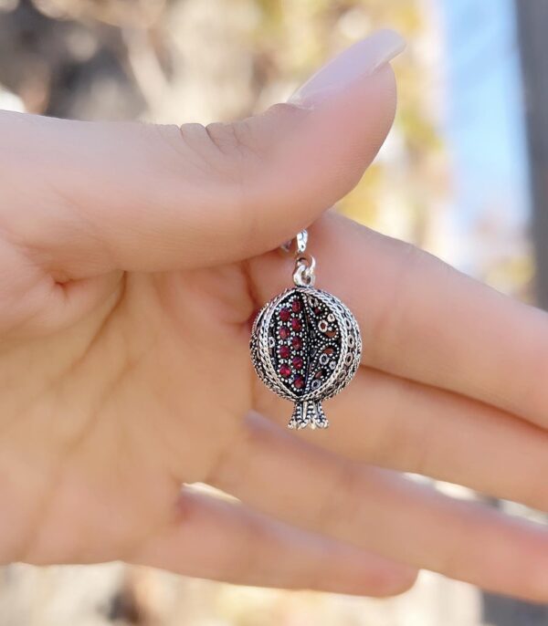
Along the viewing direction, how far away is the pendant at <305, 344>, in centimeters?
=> 17.2 cm.
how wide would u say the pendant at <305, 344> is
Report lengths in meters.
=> 0.017 m.
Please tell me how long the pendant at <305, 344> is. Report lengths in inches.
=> 1.2 in.
